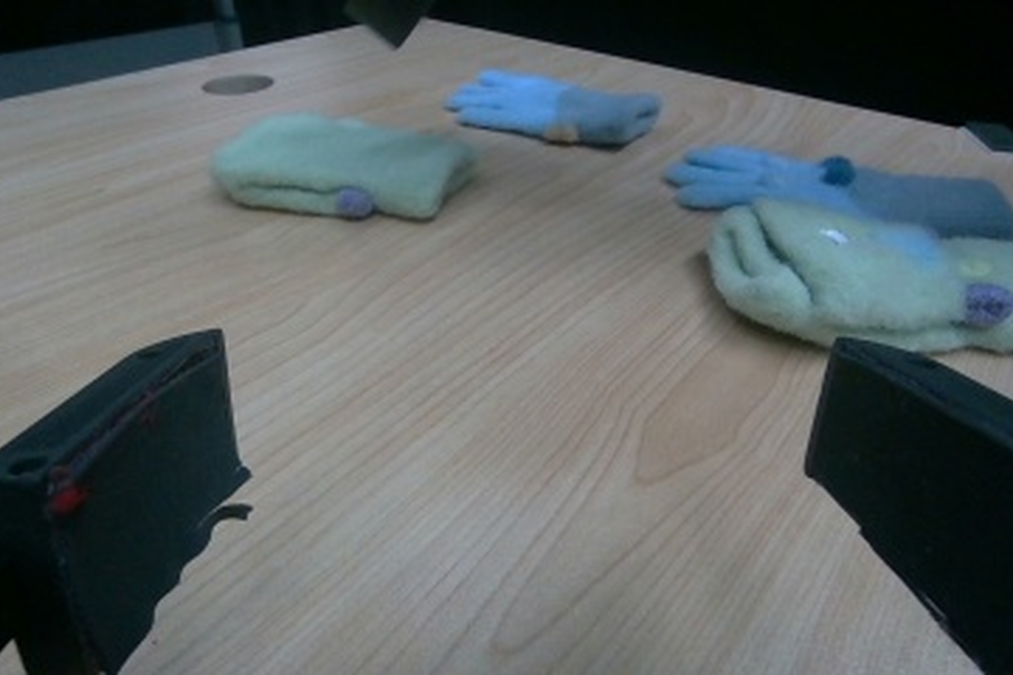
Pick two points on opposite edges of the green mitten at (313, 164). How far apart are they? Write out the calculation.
True size: about 11.2 cm
Opposite edges: (219, 153), (464, 182)
Size in the image = sqrt((464 - 219)^2 + (182 - 153)^2) = 247 px
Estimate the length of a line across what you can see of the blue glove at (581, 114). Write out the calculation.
True size: about 12.5 cm
Opposite edges: (455, 95), (650, 125)
Size in the image = sqrt((650 - 455)^2 + (125 - 95)^2) = 197 px
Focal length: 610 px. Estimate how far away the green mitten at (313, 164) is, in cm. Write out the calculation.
Distance from the camera = focal length * true size / size in the image = 610 * 11.2 / 247 = 27.7 cm
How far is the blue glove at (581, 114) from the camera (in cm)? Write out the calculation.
Distance from the camera = focal length * true size / size in the image = 610 * 12.5 / 197 = 38.7 cm
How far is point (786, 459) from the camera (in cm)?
16.6
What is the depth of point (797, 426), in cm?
17.6
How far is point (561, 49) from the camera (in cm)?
51.4
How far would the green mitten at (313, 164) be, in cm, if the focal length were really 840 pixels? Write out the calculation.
Distance from the camera = focal length * true size / size in the image = 840 * 11.2 / 247 = 38.1 cm
